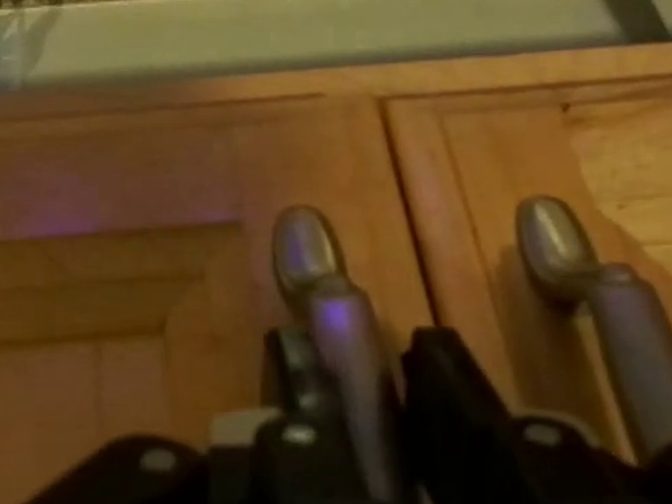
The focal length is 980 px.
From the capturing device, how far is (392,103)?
246 mm

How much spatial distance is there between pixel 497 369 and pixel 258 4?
1.847 ft

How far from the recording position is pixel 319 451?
0.123 metres

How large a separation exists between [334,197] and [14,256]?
0.244 ft

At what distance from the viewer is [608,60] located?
28.5 cm

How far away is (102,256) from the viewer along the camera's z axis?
0.215 metres

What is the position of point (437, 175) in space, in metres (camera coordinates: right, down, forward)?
(0.022, -0.017, 0.232)

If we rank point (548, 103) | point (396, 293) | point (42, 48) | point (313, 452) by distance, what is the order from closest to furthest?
point (313, 452)
point (396, 293)
point (548, 103)
point (42, 48)

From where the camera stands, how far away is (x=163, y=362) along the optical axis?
20.1 centimetres

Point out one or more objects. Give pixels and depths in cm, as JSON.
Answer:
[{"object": "bar handle", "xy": [348, 336], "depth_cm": 18.0}]

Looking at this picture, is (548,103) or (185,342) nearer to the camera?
(185,342)

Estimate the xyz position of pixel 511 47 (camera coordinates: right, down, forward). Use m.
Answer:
(0.118, -0.140, 0.715)

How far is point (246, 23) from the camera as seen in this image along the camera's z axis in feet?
2.337

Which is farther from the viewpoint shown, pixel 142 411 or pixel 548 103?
pixel 548 103

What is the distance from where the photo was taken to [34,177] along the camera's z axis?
0.740 feet

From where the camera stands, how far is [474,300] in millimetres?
213

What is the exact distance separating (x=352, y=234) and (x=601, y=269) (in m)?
0.054

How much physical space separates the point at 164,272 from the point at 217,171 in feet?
0.101
